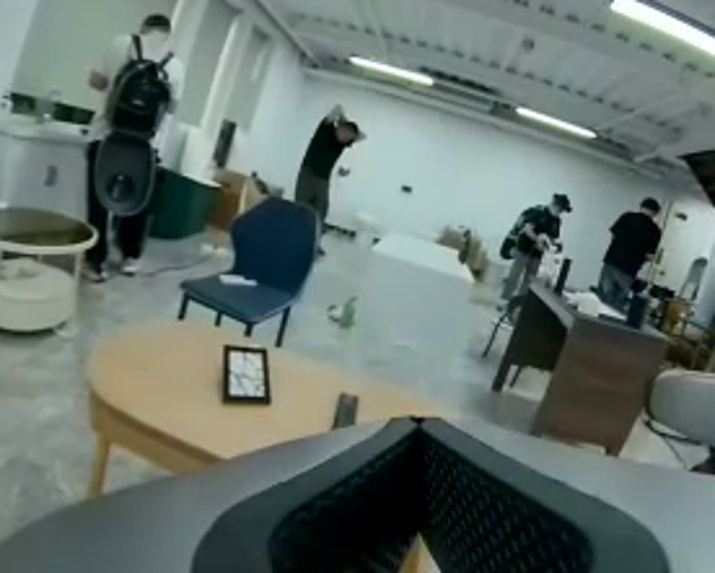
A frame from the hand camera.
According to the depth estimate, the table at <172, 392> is 0.9 m from the camera.
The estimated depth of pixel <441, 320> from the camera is 2.7 m.
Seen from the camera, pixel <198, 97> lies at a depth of 4.1 m.
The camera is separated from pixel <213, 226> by 4.4 m.
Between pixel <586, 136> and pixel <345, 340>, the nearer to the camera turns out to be pixel <345, 340>.
